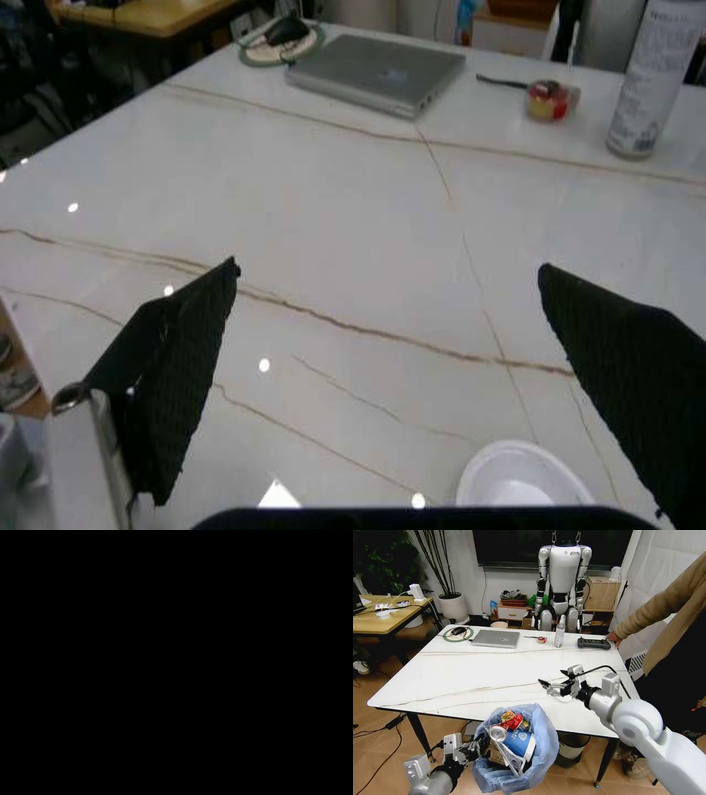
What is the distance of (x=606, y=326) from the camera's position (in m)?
0.090

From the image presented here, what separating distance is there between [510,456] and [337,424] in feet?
0.446

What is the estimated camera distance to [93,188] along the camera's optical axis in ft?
1.897

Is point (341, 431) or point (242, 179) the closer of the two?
point (341, 431)

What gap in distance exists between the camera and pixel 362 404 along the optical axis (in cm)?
30.5

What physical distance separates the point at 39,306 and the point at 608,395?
563mm

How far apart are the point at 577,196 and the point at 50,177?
835mm

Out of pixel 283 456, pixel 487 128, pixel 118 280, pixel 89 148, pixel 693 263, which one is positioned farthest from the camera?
pixel 89 148

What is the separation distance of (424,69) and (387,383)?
485 millimetres

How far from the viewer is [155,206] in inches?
20.54

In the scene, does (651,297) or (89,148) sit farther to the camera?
(89,148)

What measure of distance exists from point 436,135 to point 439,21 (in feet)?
7.189

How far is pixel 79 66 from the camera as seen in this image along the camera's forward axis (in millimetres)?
1725

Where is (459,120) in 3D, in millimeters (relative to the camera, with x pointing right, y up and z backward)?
(167, 172, -552)

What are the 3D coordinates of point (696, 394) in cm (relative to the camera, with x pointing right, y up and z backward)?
(6.8, -1.9, -6.9)

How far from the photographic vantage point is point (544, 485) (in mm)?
247

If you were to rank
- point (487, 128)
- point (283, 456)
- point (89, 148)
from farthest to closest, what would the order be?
point (89, 148)
point (487, 128)
point (283, 456)

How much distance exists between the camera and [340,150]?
1.793 feet

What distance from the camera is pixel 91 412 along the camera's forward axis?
6.4 cm

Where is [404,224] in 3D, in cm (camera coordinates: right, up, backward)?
(6.3, 3.9, -42.9)

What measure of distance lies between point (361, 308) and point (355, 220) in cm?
11.2

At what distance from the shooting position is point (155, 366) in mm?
76

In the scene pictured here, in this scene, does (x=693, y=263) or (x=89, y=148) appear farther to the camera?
(x=89, y=148)
